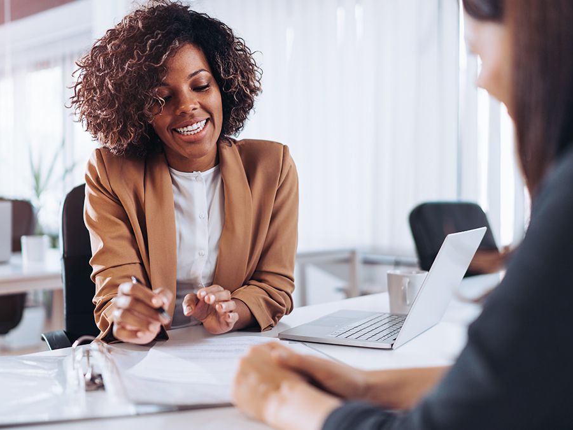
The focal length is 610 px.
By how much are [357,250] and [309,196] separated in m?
0.53

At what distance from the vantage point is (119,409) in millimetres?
755

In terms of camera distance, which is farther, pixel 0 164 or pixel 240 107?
pixel 0 164

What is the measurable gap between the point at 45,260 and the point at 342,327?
1941 mm

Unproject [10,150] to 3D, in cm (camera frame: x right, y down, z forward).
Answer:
(-273, -64, 602)

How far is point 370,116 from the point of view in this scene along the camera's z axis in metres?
3.51

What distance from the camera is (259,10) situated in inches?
158

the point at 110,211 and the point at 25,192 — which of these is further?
the point at 25,192

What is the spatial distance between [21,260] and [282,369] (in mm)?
2454

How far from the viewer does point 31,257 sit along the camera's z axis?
2698mm

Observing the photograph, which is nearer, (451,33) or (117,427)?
(117,427)

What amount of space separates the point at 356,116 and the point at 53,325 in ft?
6.51

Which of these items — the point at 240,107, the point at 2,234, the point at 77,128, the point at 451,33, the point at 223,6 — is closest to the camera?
the point at 240,107

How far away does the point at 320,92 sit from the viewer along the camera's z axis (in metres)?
3.73

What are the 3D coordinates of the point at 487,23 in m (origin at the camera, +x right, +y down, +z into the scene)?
(0.19, -0.18, 0.57)

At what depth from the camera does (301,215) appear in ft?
12.8

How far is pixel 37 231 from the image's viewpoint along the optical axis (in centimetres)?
470

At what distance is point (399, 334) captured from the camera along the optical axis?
1082 millimetres

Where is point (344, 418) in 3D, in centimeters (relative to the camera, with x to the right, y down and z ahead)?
(5, 18, 55)

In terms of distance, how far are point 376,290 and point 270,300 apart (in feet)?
7.10

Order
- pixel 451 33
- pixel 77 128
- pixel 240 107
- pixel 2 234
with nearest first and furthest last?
1. pixel 240 107
2. pixel 2 234
3. pixel 451 33
4. pixel 77 128

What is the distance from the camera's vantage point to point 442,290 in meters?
1.17

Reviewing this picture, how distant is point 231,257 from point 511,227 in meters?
2.06
